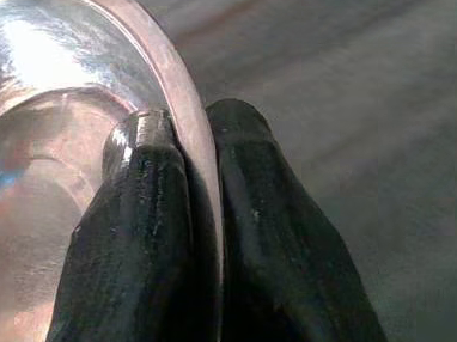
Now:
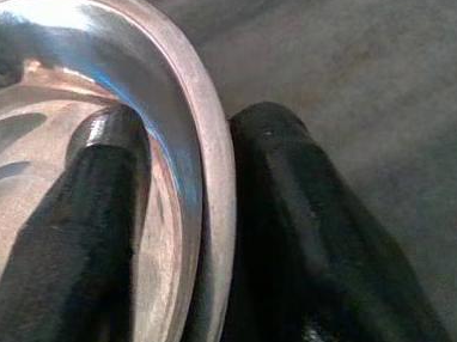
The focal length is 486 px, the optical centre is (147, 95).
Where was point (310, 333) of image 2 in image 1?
on the gripper
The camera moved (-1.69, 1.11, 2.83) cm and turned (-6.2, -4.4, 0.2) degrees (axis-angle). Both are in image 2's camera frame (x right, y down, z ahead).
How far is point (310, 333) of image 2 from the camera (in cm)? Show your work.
Match in image 1: it moves with the camera, so can't triangulate
Depth ~ 5.9 cm
